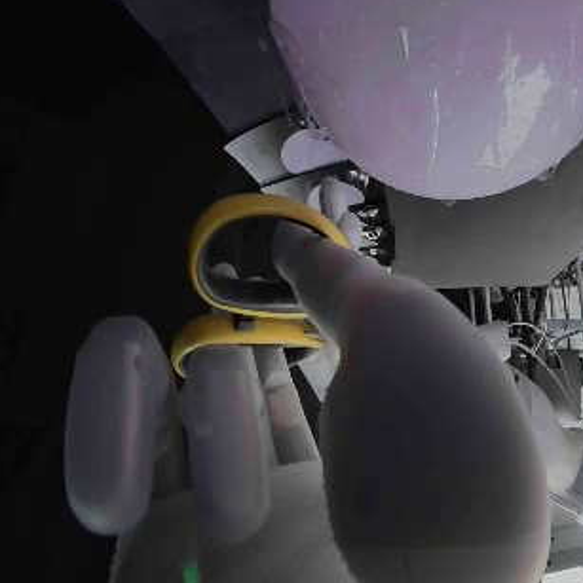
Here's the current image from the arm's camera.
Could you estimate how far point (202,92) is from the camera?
The camera sees point (202,92) at a depth of 246 millimeters.
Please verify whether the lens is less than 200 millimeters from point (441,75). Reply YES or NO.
YES
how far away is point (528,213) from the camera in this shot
Judging by eye, point (528,213) is 302 millimeters from the camera.
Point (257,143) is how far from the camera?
The range from the camera to point (257,143) is 304 millimeters.
